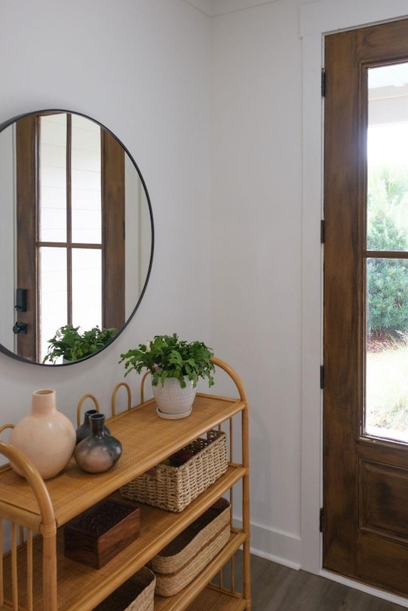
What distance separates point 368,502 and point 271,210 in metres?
1.26

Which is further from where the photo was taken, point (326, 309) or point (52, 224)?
point (326, 309)

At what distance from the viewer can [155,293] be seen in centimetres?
221

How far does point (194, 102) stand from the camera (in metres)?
2.40

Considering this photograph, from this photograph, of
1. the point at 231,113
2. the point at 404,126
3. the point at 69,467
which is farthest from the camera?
the point at 231,113

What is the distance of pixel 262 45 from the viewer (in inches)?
92.0

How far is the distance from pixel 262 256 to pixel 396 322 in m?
0.63

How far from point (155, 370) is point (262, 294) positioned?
31.5 inches

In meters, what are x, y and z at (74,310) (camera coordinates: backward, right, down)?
(-1.73, -0.41, 0.01)

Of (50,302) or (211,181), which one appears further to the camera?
(211,181)

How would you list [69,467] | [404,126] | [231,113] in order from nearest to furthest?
[69,467], [404,126], [231,113]

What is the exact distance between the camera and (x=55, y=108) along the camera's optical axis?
170 cm

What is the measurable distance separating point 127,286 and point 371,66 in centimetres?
122

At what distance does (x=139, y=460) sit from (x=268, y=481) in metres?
1.12

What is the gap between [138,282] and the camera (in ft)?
6.65

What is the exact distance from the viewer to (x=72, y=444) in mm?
1408

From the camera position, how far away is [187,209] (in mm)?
2381

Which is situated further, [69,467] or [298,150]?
[298,150]

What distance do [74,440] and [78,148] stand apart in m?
0.90

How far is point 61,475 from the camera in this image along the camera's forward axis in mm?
1397

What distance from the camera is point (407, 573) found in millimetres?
2121

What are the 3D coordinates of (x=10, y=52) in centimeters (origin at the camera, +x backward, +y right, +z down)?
(-155, -54, -70)

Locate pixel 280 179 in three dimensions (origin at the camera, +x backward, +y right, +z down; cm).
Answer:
(-232, 32, -53)
